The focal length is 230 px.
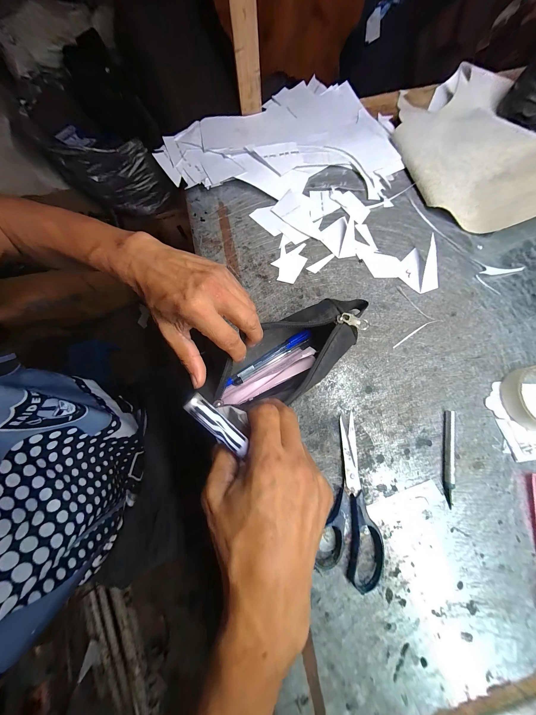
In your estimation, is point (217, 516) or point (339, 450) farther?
point (339, 450)

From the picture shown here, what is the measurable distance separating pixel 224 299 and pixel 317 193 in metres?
0.309

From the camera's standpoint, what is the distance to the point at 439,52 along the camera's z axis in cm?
111.5

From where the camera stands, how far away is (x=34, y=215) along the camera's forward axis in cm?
23.7

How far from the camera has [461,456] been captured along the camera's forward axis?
0.944 ft

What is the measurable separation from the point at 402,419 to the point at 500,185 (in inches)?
16.04

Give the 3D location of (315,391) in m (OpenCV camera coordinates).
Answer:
(0.065, 0.046, 0.306)

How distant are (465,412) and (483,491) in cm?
9.4

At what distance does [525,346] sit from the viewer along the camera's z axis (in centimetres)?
31.8

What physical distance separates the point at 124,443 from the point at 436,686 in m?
0.453

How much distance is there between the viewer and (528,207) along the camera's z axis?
1.062 ft

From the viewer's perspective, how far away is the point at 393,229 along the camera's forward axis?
0.365m

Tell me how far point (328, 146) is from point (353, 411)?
1.438 feet

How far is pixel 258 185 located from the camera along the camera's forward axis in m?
0.369

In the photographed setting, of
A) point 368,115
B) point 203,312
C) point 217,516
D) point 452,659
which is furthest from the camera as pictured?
point 368,115

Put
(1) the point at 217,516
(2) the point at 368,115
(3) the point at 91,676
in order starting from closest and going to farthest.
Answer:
(1) the point at 217,516
(2) the point at 368,115
(3) the point at 91,676

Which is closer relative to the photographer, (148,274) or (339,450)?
(148,274)

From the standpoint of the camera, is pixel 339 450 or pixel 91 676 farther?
pixel 91 676

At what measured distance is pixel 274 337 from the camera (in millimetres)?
306

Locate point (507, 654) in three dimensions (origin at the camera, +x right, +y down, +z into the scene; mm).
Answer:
(251, 311, 237)

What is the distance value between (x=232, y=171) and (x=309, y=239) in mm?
168

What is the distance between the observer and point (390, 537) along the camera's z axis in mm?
264

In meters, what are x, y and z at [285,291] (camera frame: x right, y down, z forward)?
(0.026, -0.098, 0.340)
